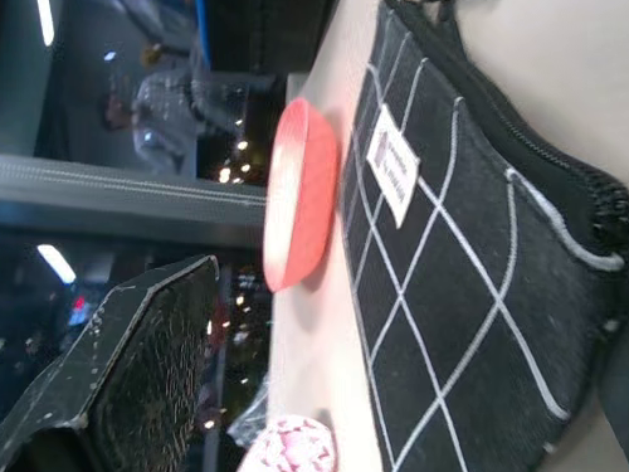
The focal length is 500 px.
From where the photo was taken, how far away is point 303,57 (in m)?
0.484

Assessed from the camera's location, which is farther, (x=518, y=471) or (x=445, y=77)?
(x=445, y=77)

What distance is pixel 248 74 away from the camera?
0.501 m

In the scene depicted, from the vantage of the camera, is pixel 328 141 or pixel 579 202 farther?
pixel 328 141

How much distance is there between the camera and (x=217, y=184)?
2.671 feet

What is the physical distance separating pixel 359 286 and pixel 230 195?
2.075ft

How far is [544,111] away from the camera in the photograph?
5.31 inches

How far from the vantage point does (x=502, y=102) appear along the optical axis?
0.118 meters

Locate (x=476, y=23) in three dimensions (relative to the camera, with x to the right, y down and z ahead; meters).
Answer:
(0.058, -0.076, 0.176)

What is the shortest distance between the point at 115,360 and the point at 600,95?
0.378ft

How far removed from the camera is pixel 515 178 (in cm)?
9.4

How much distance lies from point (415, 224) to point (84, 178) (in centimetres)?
71.8

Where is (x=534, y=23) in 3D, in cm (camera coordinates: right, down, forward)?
(6.4, -6.2, 14.3)

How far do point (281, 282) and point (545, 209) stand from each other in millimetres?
289

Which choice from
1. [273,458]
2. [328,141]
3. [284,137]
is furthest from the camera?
[284,137]

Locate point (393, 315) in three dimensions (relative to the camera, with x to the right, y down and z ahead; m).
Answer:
(0.026, 0.026, 0.164)

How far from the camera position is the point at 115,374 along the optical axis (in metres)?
0.062

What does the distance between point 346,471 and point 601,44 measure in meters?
0.229

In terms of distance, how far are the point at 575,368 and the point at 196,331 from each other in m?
0.064

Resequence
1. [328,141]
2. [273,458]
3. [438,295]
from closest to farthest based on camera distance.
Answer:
[438,295], [273,458], [328,141]

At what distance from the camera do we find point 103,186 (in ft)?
2.522

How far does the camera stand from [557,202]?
0.081 m
